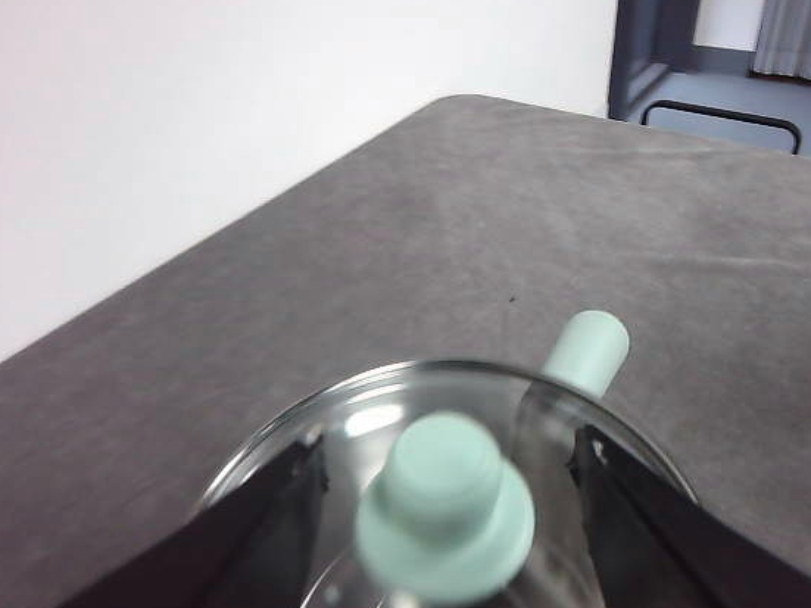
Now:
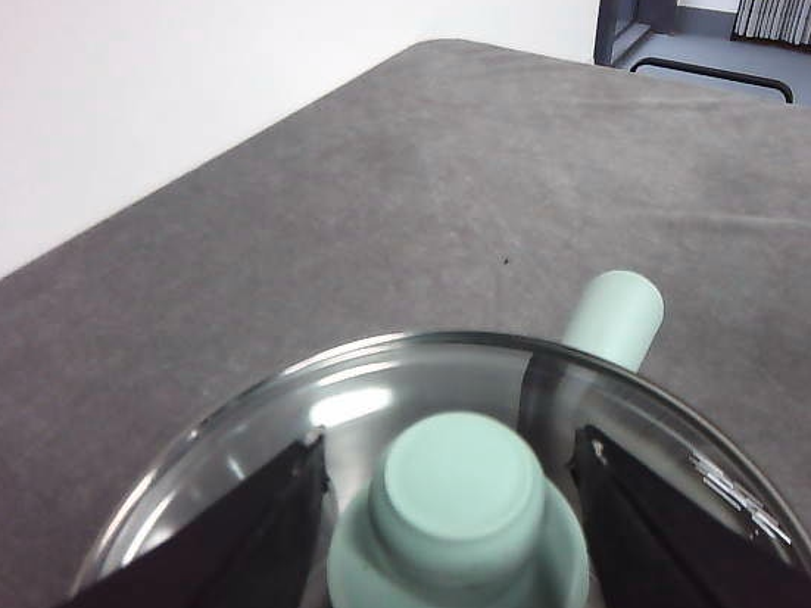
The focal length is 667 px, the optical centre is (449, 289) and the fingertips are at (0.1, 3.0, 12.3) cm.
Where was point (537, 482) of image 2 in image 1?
[494, 458]
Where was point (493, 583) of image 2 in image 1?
[469, 523]
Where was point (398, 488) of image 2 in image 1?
[404, 463]
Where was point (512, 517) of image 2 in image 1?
[478, 479]
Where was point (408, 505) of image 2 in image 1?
[414, 473]
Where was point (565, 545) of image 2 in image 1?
[517, 502]
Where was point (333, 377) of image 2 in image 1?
[359, 396]
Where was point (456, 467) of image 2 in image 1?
[445, 450]
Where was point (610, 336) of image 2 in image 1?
[581, 365]
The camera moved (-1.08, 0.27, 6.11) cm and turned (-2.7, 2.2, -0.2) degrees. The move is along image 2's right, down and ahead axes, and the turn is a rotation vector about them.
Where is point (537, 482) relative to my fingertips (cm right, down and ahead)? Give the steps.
Same point in image 1: (494, 458)
Lens distortion: small
Corrected for the turn = (494, 458) rotated by (2.7, -2.2, 0.2) degrees = (467, 425)
Shift in x = 467 − 537 = -70 px
Pixels from centre = 467 − 449 = 18 px
Depth = (focal length × move right − pixels from centre × move ahead) ÷ shift = (667 × (-1.08) − 18 × 6.11) ÷ (-70) = (-720.36 − 109.98) ÷ (-70) = -830.34 ÷ (-70) = 11.9 cm
Right of the camera = (x − centre x) × depth ÷ focal length = (537 − 449) × 11.9 ÷ 667 = 1.6 cm
Down from the camera = (y − centre y) × depth ÷ focal length = (482 − 289) × 11.9 ÷ 667 = 3.4 cm
From the fingertips = (right, down, depth) − fingertips = (1.6, 3.4, 11.9) − (0.1, 3.0, 12.3) = (1.5, 0.4, -0.4) cm
Would the fingertips close on that exact spot? yes
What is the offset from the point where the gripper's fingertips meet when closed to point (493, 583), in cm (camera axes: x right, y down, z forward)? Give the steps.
Same point in image 1: (469, 523)
Lens distortion: small
Corrected for the turn = (469, 523) rotated by (2.7, -2.2, 0.2) degrees = (443, 488)
Shift in y = 488 − 583 = -95 px
Pixels from centre = 488 − 289 = 199 px
Depth = (focal length × move down − pixels from centre × move ahead) ÷ shift = (667 × 0.27 − 199 × 6.11) ÷ (-95) = (180.09 − 1215.89) ÷ (-95) = -1035.8 ÷ (-95) = 10.9 cm
Right of the camera = (x − centre x) × depth ÷ focal length = (493 − 449) × 10.9 ÷ 667 = 0.7 cm
Down from the camera = (y − centre y) × depth ÷ focal length = (583 − 289) × 10.9 ÷ 667 = 4.8 cm
From the fingertips = (right, down, depth) − fingertips = (0.7, 4.8, 10.9) − (0.1, 3.0, 12.3) = (0.6, 1.8, -1.4) cm
Would the fingertips close on that exact spot? maybe
